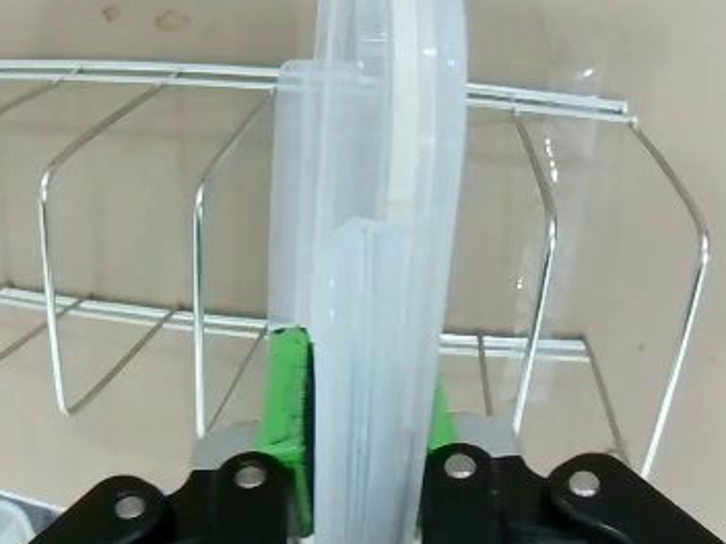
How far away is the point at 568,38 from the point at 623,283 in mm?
88

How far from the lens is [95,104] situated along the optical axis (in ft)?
0.817

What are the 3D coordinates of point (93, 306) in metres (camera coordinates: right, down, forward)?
(-0.103, 0.014, 0.277)

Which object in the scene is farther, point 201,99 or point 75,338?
point 75,338

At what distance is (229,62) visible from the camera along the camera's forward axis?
23.9 cm

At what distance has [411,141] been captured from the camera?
0.090m

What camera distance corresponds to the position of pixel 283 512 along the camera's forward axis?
0.097m

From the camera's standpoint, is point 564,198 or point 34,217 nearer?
point 564,198

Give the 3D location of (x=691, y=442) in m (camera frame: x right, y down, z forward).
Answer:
(0.131, 0.070, 0.276)

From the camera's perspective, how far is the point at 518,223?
25.0cm

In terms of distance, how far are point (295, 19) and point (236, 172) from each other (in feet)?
0.183

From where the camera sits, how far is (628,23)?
8.68 inches

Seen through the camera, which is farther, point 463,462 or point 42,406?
point 42,406

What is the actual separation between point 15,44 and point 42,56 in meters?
0.012

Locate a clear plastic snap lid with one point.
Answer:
(376, 273)

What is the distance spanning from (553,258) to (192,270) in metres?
0.127

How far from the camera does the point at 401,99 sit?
0.089 meters

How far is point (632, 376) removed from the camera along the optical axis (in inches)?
10.54
